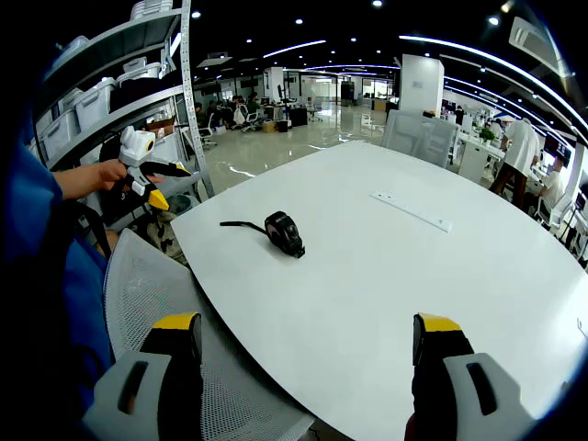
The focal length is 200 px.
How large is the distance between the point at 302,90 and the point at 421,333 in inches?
273.26

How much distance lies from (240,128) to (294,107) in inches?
66.68

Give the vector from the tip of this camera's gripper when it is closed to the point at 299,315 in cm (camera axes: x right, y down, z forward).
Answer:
(-0.9, 10.3, 20.3)

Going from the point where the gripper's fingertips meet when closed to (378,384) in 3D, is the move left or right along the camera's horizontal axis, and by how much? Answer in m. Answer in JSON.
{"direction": "right", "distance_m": 0.119}

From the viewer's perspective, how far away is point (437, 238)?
453 millimetres

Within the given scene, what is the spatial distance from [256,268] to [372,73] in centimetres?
730.2

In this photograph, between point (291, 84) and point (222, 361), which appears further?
point (291, 84)

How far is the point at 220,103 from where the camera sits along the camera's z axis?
200.00 inches

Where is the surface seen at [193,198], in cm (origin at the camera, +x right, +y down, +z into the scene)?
(-90.6, -21.9, 144.7)

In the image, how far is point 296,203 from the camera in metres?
0.61

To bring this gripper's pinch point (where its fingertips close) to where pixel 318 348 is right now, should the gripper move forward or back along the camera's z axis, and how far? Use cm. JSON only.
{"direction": "forward", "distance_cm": 15.2}

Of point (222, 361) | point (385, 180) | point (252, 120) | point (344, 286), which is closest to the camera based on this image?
point (222, 361)

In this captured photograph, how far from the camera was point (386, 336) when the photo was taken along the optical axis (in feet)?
0.92

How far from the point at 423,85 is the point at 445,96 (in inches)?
30.65

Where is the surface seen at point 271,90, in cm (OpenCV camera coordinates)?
(-95.0, -425.9, 505.8)

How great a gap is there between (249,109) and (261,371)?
19.477ft

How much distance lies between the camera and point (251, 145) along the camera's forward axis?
3.86 metres

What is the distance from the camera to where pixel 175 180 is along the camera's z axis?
1.00 meters

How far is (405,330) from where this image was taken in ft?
0.92

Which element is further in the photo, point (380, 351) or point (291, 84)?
point (291, 84)

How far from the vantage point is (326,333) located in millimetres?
299

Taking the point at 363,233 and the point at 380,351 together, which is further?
the point at 363,233

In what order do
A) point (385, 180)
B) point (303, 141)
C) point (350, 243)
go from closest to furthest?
point (350, 243)
point (385, 180)
point (303, 141)

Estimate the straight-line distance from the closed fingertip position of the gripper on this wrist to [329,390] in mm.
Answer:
217

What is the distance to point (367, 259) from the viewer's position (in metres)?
0.42

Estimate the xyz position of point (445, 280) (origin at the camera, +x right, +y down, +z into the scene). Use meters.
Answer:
(0.331, 0.128, 0.347)

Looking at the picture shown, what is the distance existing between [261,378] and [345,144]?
1.18 metres
